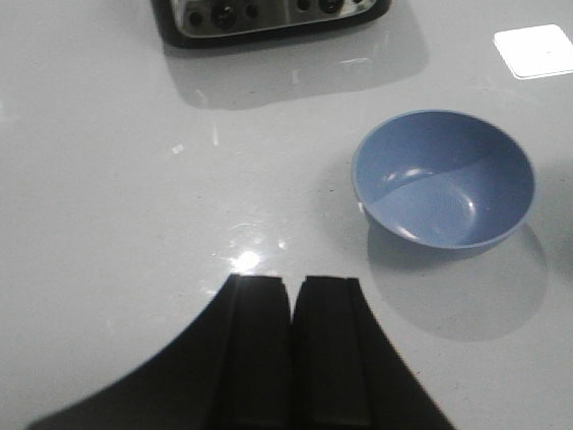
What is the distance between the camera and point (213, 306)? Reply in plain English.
0.100 m from the camera.
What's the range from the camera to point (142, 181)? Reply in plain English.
It's about 0.465 m away.
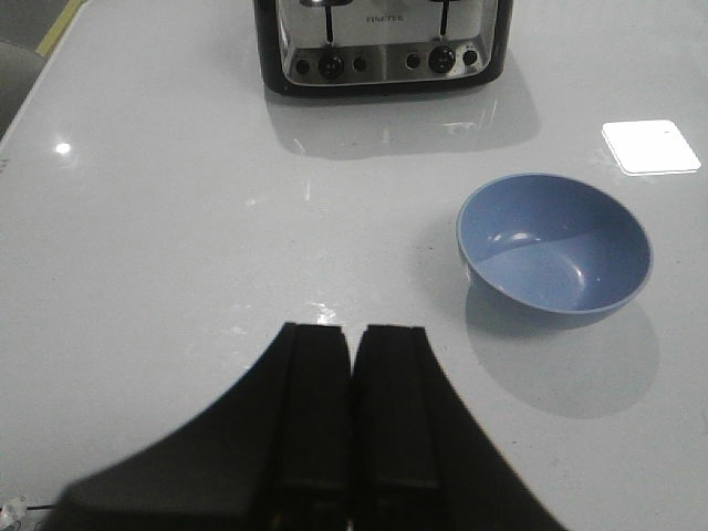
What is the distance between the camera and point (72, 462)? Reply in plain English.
0.350 m from the camera.
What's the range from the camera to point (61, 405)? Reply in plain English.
It's about 0.376 m away.
